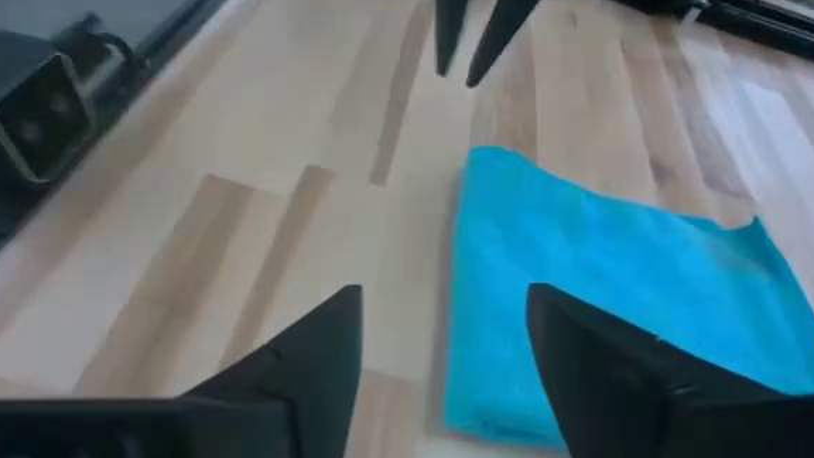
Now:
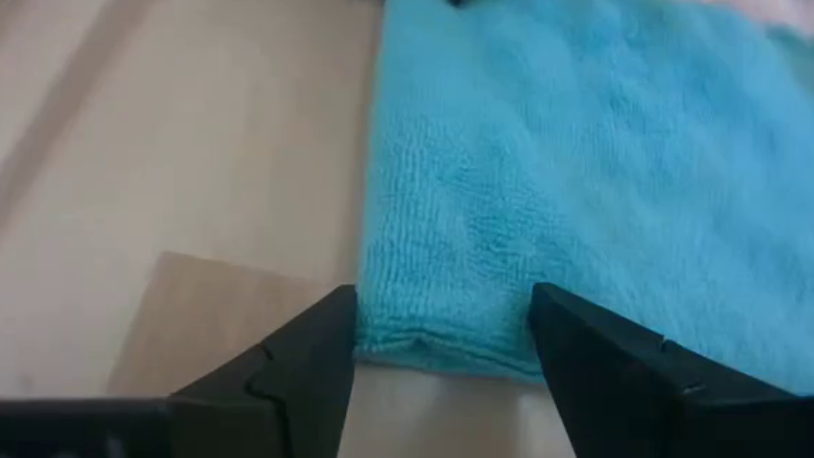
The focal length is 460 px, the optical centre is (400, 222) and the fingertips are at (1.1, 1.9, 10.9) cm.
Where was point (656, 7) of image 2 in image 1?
[618, 205]
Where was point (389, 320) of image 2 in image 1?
[464, 401]
